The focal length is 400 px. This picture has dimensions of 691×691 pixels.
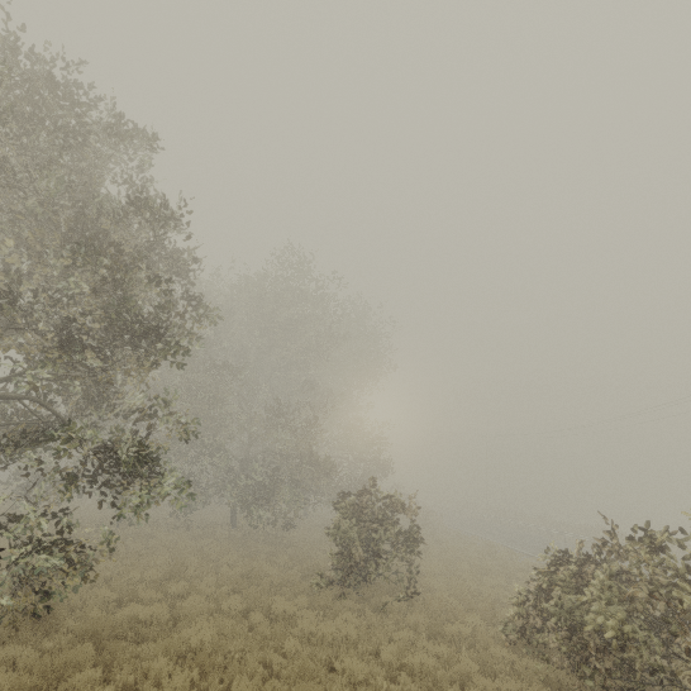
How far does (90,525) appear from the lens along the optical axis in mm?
18564

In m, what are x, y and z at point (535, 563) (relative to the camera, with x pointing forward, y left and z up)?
(23.41, -10.50, -12.17)

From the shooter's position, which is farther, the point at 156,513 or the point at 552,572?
the point at 156,513

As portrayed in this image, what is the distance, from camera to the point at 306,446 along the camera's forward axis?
2184 cm

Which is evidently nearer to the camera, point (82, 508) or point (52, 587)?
point (52, 587)

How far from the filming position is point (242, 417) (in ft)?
71.3

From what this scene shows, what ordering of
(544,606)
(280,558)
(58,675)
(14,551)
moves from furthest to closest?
(280,558), (544,606), (14,551), (58,675)

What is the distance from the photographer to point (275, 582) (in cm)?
1304

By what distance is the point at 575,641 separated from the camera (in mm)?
8441

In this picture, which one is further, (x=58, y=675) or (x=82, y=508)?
(x=82, y=508)

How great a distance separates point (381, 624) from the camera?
11290 mm

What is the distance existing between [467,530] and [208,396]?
91.6 ft

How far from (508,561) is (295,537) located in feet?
38.3

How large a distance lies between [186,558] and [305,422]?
28.4 ft

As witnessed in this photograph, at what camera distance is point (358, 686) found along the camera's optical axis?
26.0 ft

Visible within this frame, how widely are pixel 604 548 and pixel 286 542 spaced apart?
17.0 m

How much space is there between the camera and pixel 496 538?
32.8 metres

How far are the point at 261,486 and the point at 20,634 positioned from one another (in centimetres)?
1475

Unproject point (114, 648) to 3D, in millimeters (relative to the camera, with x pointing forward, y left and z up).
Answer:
(7426, 4364, -5695)

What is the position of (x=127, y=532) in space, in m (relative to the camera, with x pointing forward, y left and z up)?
(19.15, 10.66, -9.06)

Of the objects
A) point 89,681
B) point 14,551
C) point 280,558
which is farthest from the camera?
point 280,558

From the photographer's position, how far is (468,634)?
1036 cm

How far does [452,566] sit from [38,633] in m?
17.2
